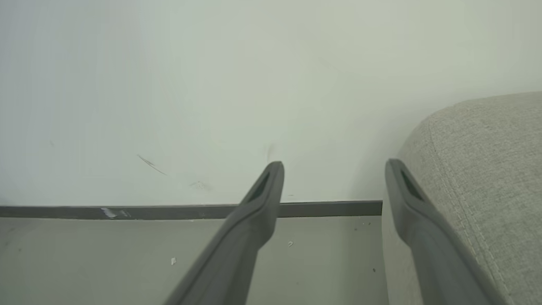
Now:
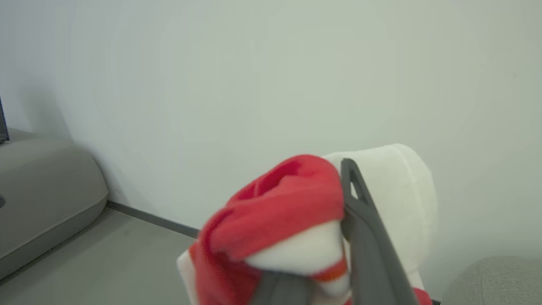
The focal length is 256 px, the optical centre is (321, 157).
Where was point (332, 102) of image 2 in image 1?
out of view
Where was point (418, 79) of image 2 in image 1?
out of view
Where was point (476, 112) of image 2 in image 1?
out of view
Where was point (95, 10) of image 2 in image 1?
out of view
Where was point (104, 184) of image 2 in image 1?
out of view
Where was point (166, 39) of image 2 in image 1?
out of view
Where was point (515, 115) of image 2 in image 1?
out of view
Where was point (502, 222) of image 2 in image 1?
[441, 65]
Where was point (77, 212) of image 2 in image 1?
out of view
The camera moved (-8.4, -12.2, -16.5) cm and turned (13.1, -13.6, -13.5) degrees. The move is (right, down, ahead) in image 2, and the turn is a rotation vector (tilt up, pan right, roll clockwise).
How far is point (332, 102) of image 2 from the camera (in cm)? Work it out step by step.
Match in image 1: out of view, so can't triangulate
Depth: about 52.1 cm
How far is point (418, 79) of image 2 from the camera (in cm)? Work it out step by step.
Match in image 1: out of view, so can't triangulate
Depth: about 44.0 cm
